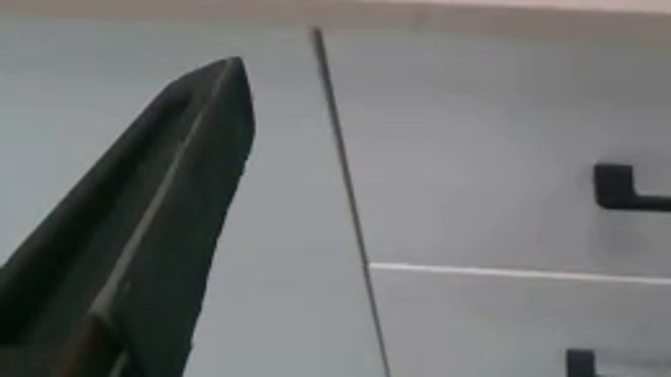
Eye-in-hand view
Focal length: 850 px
- Estimate how far from the lens the spot at 628,140 is.
(1) 15.0 cm
(2) 21.2 cm
(3) 42.5 cm
(4) 30.0 cm
- 3
- Which one is closer up, the spot at 398,231 or the spot at 158,21?
(1) the spot at 158,21
(2) the spot at 398,231
- 1
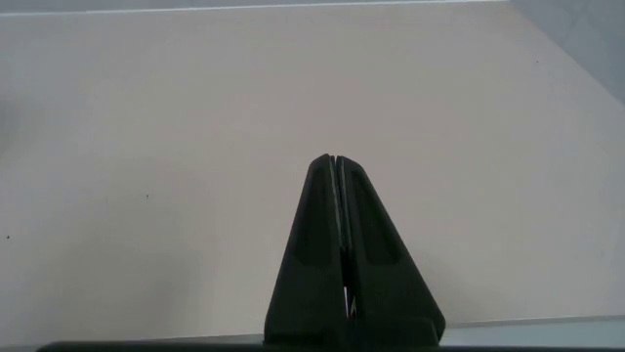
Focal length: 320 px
- Estimate how far from the lens the spot at 526,283 is.
(1) 16.6 cm
(2) 28.7 cm
- 2
- Which one is closer up, the spot at 60,302 or the spot at 302,44?
(1) the spot at 60,302
(2) the spot at 302,44
- 1
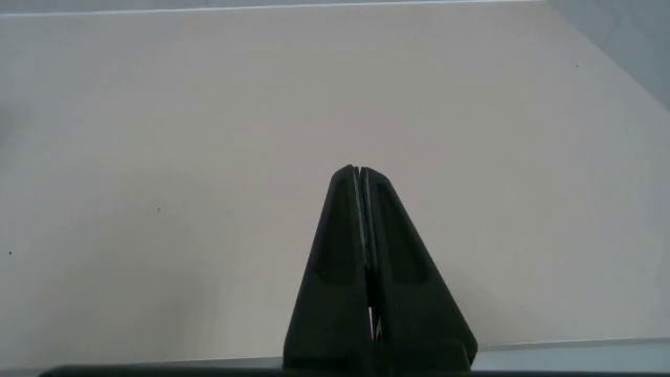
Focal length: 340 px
- Estimate how far from the lens the spot at 505,132 is.
(1) 10.8 cm
(2) 41.5 cm
(3) 21.2 cm
(4) 5.5 cm
- 2
- Which one is closer up, the spot at 387,102 or the spot at 559,313?
(1) the spot at 559,313
(2) the spot at 387,102
- 1
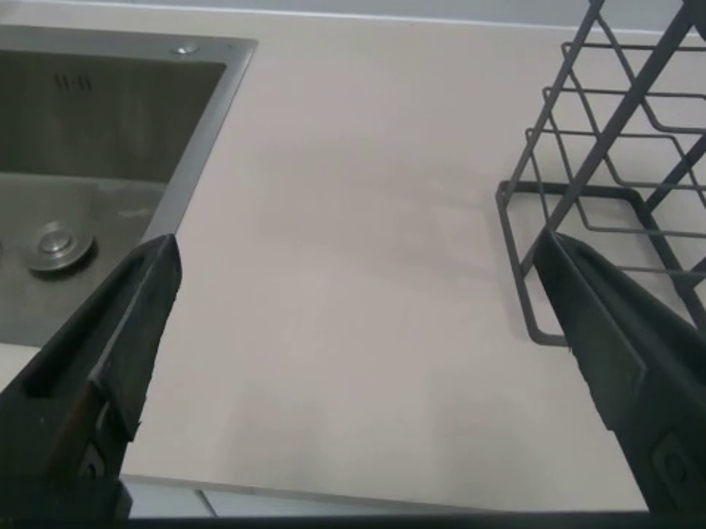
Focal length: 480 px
- Estimate how far from the lens the spot at 268,450 is.
(1) 57.7 cm
(2) 27.3 cm
- 2
- Which one is closer up, the spot at 439,262 or the spot at 465,119?
(1) the spot at 439,262
(2) the spot at 465,119
- 1
